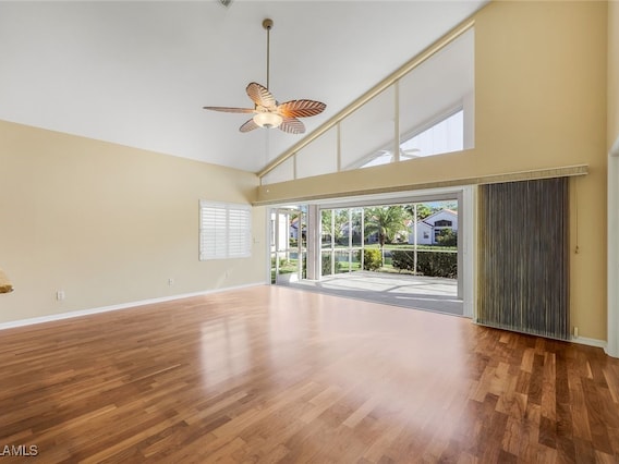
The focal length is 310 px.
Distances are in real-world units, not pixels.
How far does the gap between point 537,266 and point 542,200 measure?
0.83m

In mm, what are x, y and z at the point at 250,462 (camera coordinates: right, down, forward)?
(-345, 1341, 1781)

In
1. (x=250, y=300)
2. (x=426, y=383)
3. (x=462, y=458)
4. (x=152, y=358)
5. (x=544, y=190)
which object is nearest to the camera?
(x=462, y=458)

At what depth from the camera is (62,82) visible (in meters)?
3.88

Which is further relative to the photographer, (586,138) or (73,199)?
(73,199)

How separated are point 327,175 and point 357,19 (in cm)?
282

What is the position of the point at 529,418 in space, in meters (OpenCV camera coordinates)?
(1.57, 1.34, 2.18)

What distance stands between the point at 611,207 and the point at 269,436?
4.15 meters

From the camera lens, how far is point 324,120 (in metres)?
6.16

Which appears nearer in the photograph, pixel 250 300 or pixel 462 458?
pixel 462 458

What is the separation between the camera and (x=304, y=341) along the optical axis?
3.75 metres

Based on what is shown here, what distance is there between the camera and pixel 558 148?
3723 mm

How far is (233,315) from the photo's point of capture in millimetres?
4953

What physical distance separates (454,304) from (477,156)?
9.12ft

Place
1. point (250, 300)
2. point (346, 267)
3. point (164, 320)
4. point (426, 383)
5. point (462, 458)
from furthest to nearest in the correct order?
point (346, 267) → point (250, 300) → point (164, 320) → point (426, 383) → point (462, 458)

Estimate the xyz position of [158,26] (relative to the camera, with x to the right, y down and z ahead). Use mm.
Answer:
(-1683, -2290, 3427)

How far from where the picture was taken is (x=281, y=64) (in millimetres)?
4352

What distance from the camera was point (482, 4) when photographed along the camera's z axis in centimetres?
420

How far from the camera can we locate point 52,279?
4664mm

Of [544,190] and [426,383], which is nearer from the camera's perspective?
[426,383]

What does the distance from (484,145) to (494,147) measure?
0.44 ft

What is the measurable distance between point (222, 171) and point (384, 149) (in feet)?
11.9

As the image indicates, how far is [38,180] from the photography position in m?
4.55
